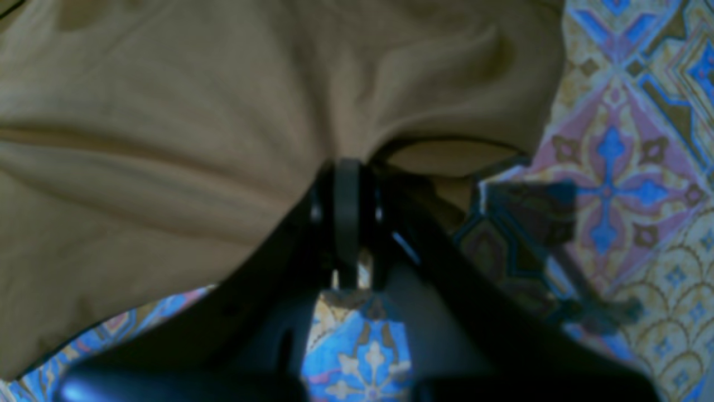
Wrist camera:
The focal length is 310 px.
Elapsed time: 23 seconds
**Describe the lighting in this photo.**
Dim, with dark shadows

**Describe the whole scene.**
A rumpled brown fabric lies over a surface covered in a colorful floral and geometric tile-like pattern. Dark gripper fingers reach in from the bottom of the view and meet the edge of the fabric. The scene is dim, and a shadow falls across the patterned surface on the right.

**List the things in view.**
A brown fabric, a colorful patterned surface and a dark gripper.

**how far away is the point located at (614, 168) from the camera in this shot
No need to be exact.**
About 17 cm

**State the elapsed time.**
23 seconds

